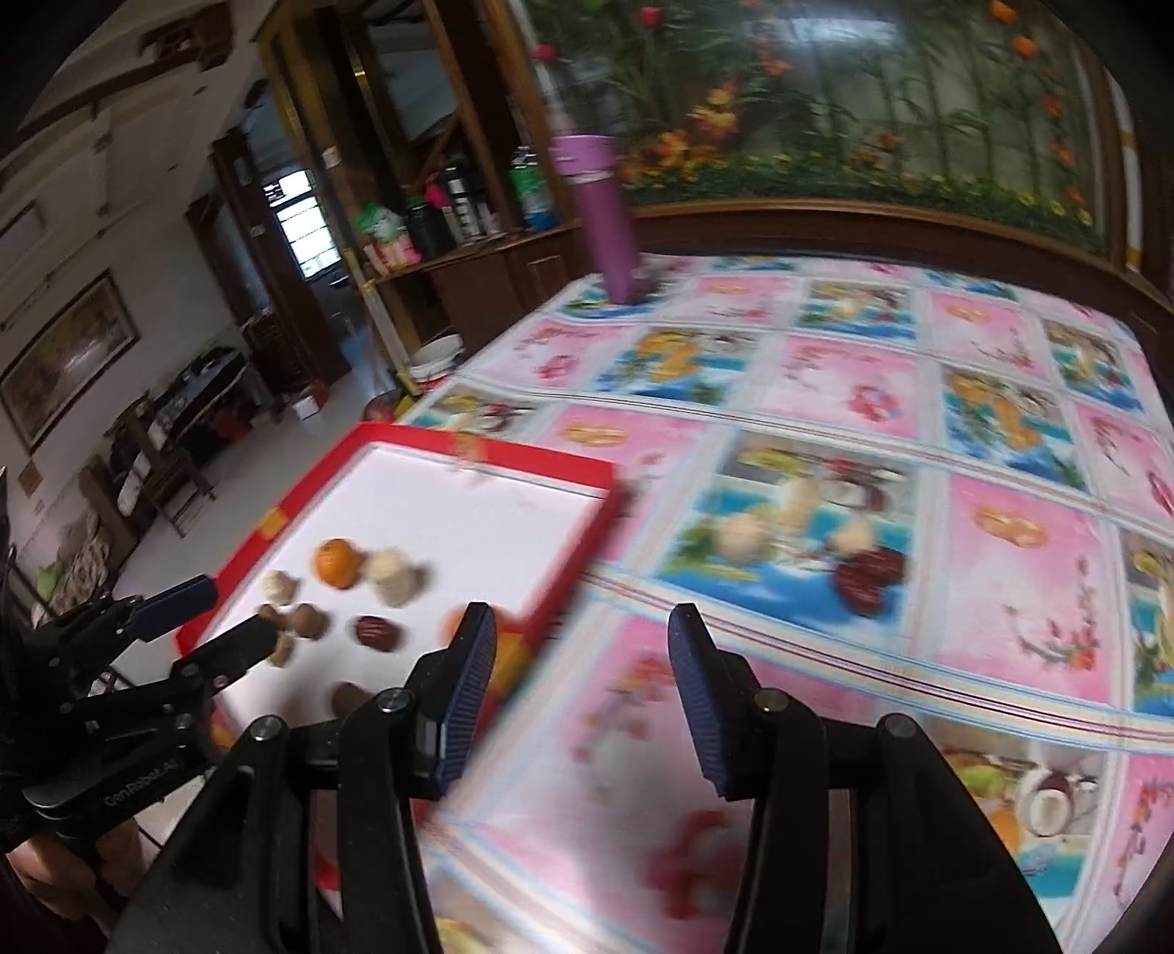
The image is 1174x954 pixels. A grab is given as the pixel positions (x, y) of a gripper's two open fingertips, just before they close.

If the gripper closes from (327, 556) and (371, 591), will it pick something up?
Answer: Yes

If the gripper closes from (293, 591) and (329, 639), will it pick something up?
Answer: No

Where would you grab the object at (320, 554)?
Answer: [[307, 586], [386, 546]]

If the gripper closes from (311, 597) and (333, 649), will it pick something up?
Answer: Yes

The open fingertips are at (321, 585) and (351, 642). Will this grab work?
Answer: No

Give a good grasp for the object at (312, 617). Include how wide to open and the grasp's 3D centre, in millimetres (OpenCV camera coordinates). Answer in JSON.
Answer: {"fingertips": [[303, 600], [328, 661]], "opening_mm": 64, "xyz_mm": [-165, 82, 237]}

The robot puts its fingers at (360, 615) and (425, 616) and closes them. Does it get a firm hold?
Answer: No

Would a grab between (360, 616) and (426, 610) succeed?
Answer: No

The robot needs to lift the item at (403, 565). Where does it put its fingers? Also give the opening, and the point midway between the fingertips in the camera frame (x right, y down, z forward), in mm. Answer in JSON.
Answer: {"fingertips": [[371, 613], [429, 561]], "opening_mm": 48, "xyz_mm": [-105, 53, 244]}

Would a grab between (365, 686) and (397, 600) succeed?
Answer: No

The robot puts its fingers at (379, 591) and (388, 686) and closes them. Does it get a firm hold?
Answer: No

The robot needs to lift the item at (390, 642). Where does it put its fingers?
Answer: [[349, 638], [418, 638]]

